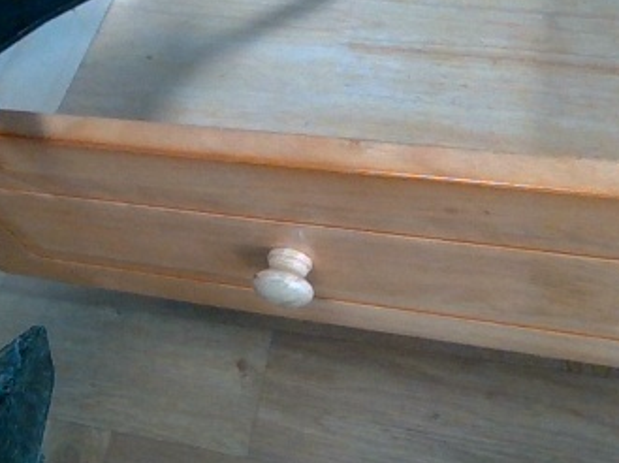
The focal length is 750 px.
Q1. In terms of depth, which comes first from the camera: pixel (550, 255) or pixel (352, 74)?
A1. Pixel (550, 255).

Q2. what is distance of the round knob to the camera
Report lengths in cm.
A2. Approximately 29.9 centimetres.

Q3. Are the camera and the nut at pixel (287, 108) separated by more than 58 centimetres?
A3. Not in view.

